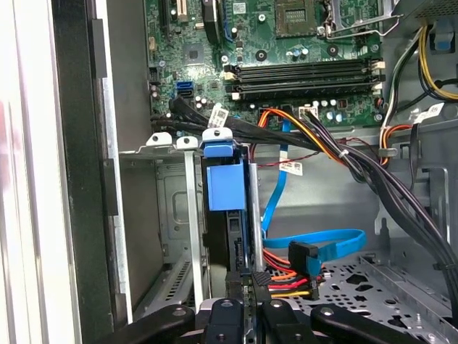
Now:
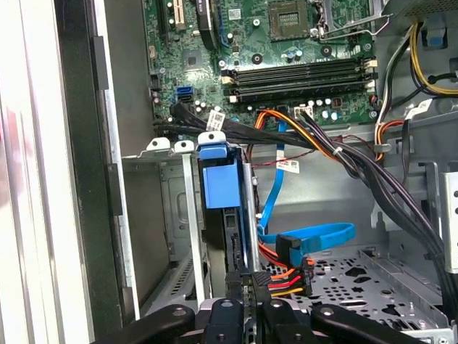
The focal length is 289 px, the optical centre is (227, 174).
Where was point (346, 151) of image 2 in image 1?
[352, 154]
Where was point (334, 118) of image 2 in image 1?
[338, 120]
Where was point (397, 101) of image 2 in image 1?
[403, 105]
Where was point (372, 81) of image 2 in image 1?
[379, 83]
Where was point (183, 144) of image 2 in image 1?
[186, 140]
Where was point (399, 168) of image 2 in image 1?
[405, 173]
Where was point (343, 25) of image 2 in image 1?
[350, 25]
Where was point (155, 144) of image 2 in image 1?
[155, 139]
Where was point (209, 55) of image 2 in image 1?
[211, 49]
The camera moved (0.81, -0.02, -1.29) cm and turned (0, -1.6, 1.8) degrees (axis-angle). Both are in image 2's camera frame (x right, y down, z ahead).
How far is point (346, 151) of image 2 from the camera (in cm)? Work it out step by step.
Same point in image 1: (352, 154)
Lens distortion: small
Without the rotation = (352, 154) rotated by (0, 1.6, -1.8) degrees = (361, 150)
Disparity in x = 361 - 346 = 15 px
Pixels from centre = 361 - 227 = 134 px
Depth = (focal length × move right - pixels from centre × move ahead) / disparity = (289 × 0.81 - 134 × (-1.29)) / 15 = (234.09 - (-172.86)) / 15 = 406.95 / 15 = 27.1 cm
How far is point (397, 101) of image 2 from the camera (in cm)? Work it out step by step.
Same point in image 1: (403, 105)
Lens distortion: small
Without the rotation = (403, 105) rotated by (0, 1.6, -1.8) degrees = (412, 98)
Disparity in x = 412 - 397 = 15 px
Pixels from centre = 412 - 227 = 185 px
Depth = (focal length × move right - pixels from centre × move ahead) / disparity = (289 × 0.81 - 185 × (-1.29)) / 15 = (234.09 - (-238.65)) / 15 = 472.74 / 15 = 31.5 cm
